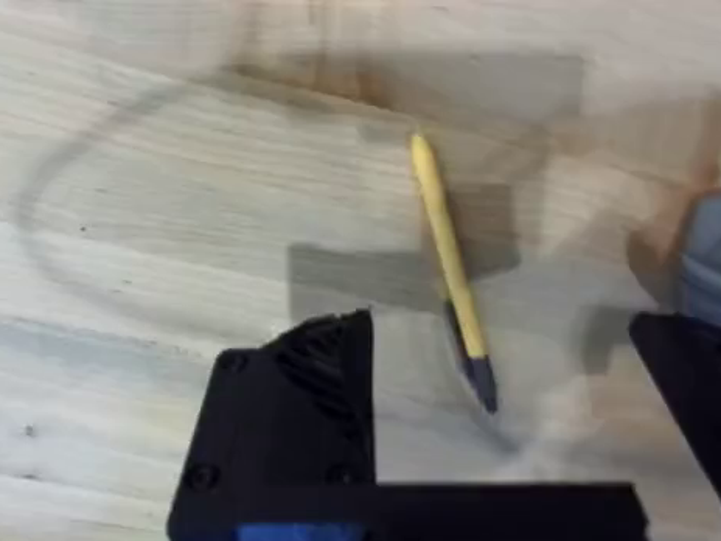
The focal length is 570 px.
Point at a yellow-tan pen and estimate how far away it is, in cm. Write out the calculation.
Position in the image: (462, 310)
Opposite edges: (414, 134), (489, 410)
Size in pixels = √((489 − 414)² + (410 − 134)²) = 286 px
True size ≈ 14.8 cm
Depth = focal length × true size ÷ size in pixels = 570 × 14.8 ÷ 286 = 29.5 cm
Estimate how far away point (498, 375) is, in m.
0.30
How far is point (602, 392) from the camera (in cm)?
30.7
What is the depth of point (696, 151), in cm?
27.6
